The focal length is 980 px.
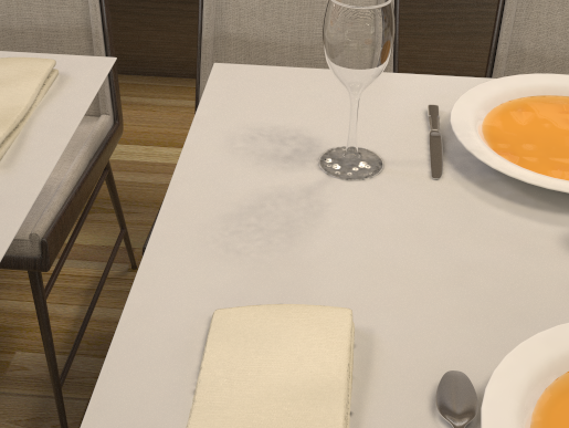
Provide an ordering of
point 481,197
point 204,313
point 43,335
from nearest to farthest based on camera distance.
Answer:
1. point 204,313
2. point 481,197
3. point 43,335

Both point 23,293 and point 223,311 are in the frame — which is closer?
point 223,311

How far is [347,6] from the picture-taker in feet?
3.60

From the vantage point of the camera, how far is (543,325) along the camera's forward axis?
1.00m

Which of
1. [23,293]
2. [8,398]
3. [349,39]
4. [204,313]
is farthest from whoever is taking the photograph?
[23,293]

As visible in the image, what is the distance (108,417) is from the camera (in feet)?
2.92

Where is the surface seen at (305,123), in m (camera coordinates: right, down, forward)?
(0.03, -0.12, 1.34)

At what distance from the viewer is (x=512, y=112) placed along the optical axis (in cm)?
133

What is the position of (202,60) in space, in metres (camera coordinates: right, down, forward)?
(-0.16, -0.30, 1.87)

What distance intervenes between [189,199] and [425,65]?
77.7 inches

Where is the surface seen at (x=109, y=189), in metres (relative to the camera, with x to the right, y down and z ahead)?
(-0.37, -0.05, 2.10)

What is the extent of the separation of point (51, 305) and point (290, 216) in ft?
3.88

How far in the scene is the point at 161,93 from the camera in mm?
3037

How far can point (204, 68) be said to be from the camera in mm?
1881

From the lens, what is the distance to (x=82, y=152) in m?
1.81

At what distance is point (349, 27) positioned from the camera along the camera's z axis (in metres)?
1.10

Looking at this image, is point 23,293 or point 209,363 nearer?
point 209,363

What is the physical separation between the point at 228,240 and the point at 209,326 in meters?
0.14

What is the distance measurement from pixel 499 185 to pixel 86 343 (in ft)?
3.79

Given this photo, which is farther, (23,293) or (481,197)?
(23,293)

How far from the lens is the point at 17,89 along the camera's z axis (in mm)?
1368

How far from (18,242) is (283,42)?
0.62 m

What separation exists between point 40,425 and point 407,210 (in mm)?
1041
